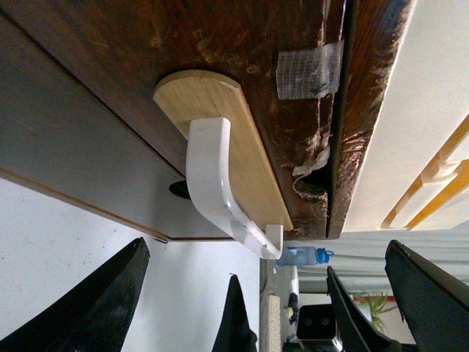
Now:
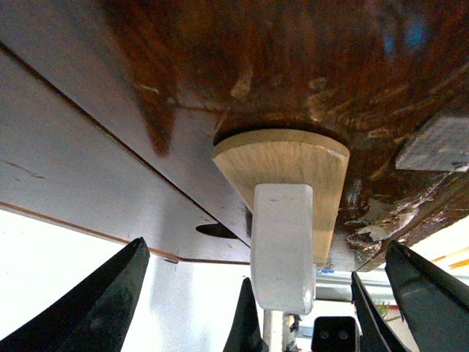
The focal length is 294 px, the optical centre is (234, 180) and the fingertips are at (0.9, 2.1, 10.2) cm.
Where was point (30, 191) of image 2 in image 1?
[29, 152]
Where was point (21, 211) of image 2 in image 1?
[21, 180]
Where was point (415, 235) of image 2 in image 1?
[342, 179]
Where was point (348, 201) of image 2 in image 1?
[268, 139]
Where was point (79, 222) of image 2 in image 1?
[72, 192]
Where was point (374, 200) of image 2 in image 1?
[287, 136]
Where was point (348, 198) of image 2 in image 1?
[266, 135]
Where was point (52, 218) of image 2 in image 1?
[49, 189]
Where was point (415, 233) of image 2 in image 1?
[341, 176]
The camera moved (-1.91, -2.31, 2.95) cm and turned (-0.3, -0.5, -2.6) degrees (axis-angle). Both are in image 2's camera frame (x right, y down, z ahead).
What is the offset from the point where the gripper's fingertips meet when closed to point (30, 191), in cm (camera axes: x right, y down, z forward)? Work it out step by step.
Same point in image 1: (29, 152)
Lens distortion: small
Corrected for the turn = (29, 152) rotated by (0.3, 0.5, 2.6) degrees = (34, 141)
Disparity in y = 141 - 191 = -50 px
Pixels from centre = 141 - 180 = -39 px
Depth = (focal length * move down - pixels from centre * move ahead) / disparity = (294 * (-2.31) - (-39) * 2.95) / (-50) = (-679.14 - (-115.05)) / (-50) = -564.09 / (-50) = 11.3 cm
Right of the camera = (x - centre x) * depth / focal length = (30 - 234) * 11.3 / 294 = -7.8 cm
Down from the camera = (y - centre y) * depth / focal length = (191 - 180) * 11.3 / 294 = 0.4 cm
Offset = (right, down, depth) - fingertips = (-7.8, 0.4, 11.3) - (0.9, 2.1, 10.2) = (-8.7, -1.7, 1.1) cm
Would closing now pinch that exact spot? no
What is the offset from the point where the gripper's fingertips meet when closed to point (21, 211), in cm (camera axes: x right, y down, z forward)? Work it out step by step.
Same point in image 1: (21, 180)
Lens distortion: small
Corrected for the turn = (21, 180) rotated by (0.3, 0.5, 2.6) degrees = (25, 169)
Disparity in y = 169 - 211 = -42 px
Pixels from centre = 169 - 180 = -11 px
Depth = (focal length * move down - pixels from centre * move ahead) / disparity = (294 * (-2.31) - (-11) * 2.95) / (-42) = (-679.14 - (-32.45)) / (-42) = -646.69 / (-42) = 15.4 cm
Right of the camera ~ -11.3 cm
Down from the camera ~ 1.7 cm
Offset = (right, down, depth) - fingertips = (-11.3, 1.7, 15.4) - (0.9, 2.1, 10.2) = (-12.2, -0.4, 5.2) cm
Would closing now pinch that exact spot? no
